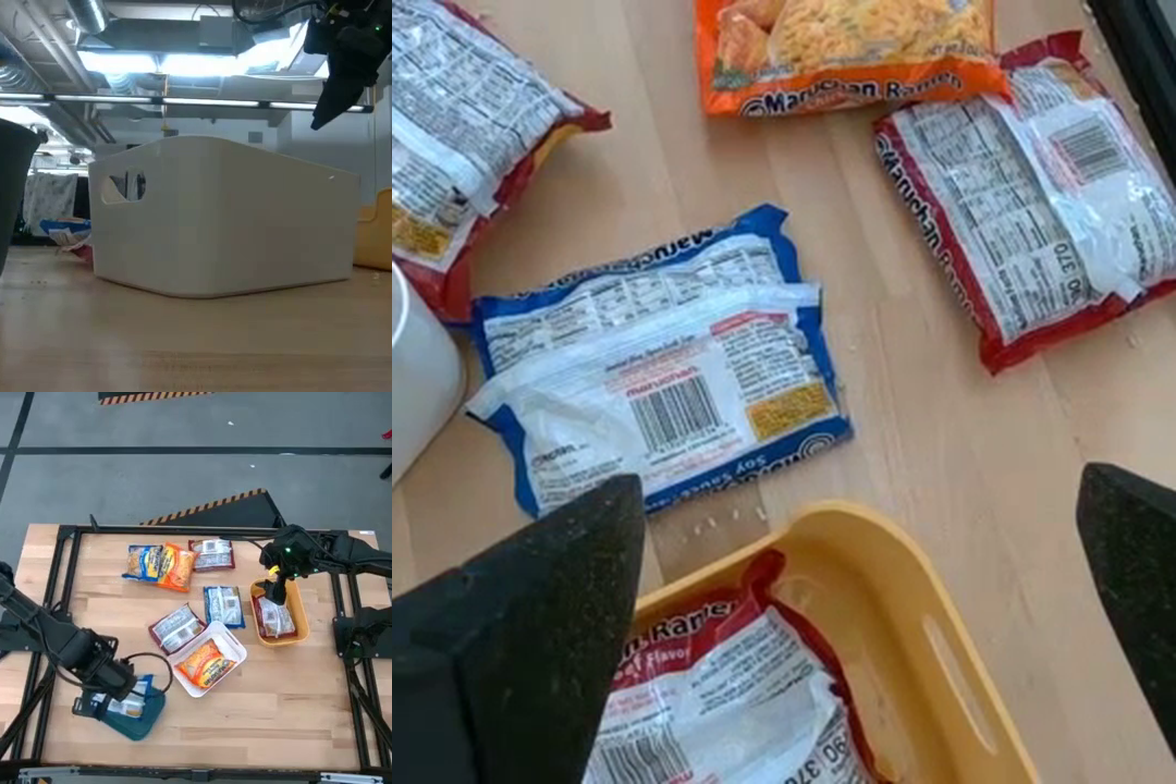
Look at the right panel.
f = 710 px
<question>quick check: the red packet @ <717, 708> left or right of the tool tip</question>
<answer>The red packet @ <717, 708>? left.</answer>
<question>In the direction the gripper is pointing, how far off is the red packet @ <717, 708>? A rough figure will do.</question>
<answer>Something like 86 millimeters.</answer>
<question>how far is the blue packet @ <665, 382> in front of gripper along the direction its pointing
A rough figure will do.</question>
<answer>162 millimeters along the approach axis.</answer>
